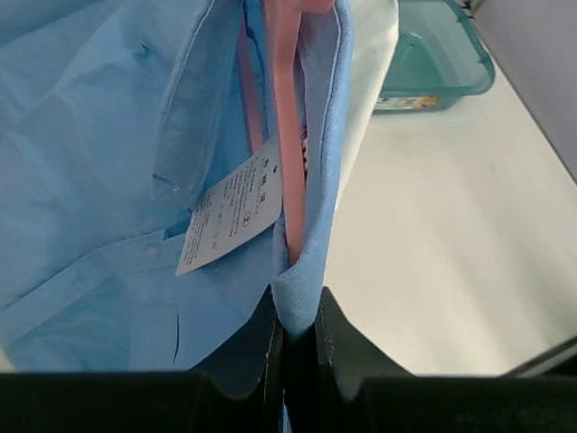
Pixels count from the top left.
1. What's the camera's distance to the spot at <573, 18> in cm?
80.8 centimeters
2. From the camera, how far is the spot at <525, 43> in cm?
90.4 centimeters
3. Which is further into the scene, the spot at <541, 253> or the spot at <475, 106>?
the spot at <475, 106>
